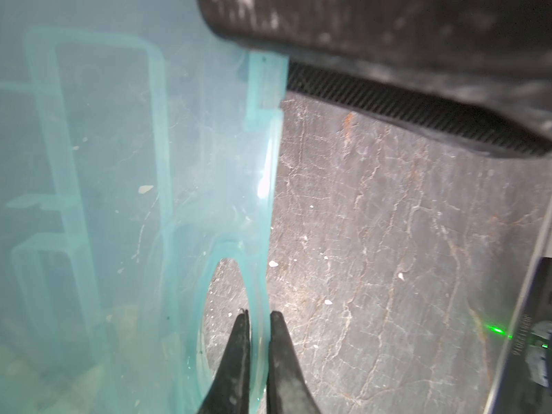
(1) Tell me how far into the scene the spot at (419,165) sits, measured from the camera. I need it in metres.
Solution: 0.237 metres
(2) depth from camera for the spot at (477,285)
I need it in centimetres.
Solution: 25.7 centimetres
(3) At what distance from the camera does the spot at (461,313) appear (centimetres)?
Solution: 24.5 centimetres
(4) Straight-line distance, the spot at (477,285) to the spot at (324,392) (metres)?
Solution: 0.193 metres
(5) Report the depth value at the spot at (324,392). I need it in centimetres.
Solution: 18.4 centimetres
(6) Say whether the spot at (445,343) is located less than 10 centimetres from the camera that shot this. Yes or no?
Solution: no
